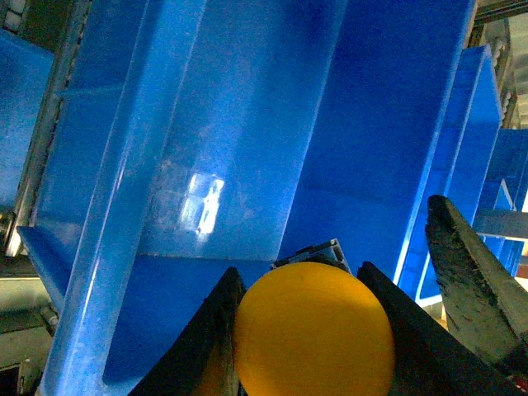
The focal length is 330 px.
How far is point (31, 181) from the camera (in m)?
0.293
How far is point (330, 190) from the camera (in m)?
0.447
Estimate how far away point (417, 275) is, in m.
0.517
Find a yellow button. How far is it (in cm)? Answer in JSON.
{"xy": [313, 338], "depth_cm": 7.2}
